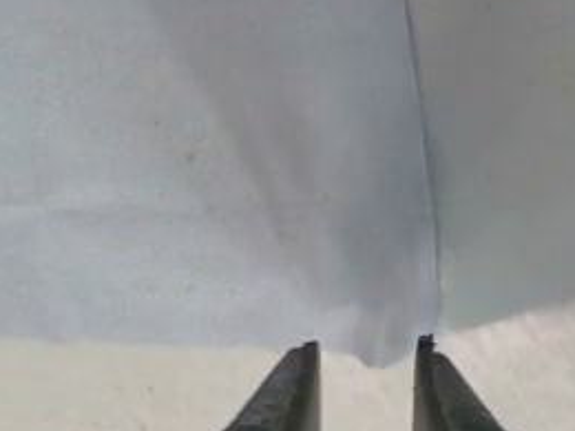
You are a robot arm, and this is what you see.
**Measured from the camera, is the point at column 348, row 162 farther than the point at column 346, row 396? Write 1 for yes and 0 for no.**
0

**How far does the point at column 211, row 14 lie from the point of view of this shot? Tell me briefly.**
Approximately 14 cm.

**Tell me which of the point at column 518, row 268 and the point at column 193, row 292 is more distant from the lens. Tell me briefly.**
The point at column 193, row 292 is farther.

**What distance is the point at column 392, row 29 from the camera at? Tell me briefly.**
I'd say 13 cm.

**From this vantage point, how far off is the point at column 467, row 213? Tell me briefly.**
Roughly 14 cm from the viewpoint.

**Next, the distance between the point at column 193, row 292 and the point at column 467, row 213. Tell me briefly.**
Looks like 5 cm.

